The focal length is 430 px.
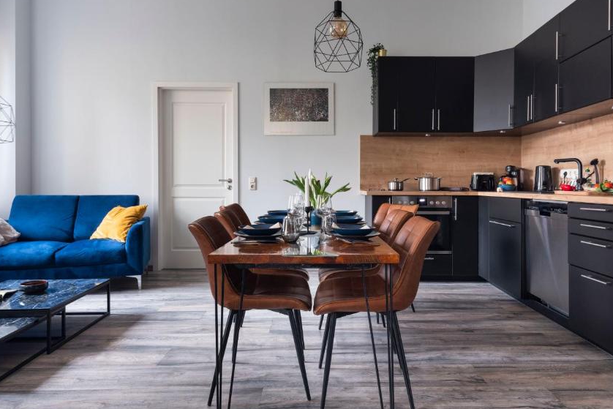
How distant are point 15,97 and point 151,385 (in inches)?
155

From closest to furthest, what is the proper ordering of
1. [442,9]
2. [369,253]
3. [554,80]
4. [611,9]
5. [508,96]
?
[369,253] → [611,9] → [554,80] → [508,96] → [442,9]

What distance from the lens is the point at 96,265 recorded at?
398cm

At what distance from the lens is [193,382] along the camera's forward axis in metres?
2.22

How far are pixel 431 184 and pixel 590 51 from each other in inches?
78.7

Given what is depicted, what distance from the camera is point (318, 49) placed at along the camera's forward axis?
15.6 feet

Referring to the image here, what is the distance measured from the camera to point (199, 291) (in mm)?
4053

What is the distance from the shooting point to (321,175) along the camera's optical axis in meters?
4.90

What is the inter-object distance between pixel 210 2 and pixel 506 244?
13.1ft

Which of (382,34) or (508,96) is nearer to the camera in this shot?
(508,96)

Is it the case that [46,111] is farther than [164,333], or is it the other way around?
[46,111]

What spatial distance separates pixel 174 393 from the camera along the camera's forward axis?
211cm

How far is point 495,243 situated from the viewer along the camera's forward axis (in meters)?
3.99

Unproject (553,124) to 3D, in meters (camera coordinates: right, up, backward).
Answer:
(2.21, 0.72, -3.79)

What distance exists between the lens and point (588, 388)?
209 cm

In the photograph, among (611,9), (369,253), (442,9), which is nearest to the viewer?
(369,253)

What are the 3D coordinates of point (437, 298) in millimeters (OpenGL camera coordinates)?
(1144, -818, -3750)

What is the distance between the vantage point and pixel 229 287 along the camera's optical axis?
6.64 feet

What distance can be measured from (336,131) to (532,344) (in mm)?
2976

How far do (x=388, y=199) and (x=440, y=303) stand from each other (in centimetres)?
121

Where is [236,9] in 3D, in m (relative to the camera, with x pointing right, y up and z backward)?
(-0.78, 2.18, -4.81)

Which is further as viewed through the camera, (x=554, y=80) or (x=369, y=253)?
(x=554, y=80)

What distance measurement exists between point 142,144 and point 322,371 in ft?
11.7
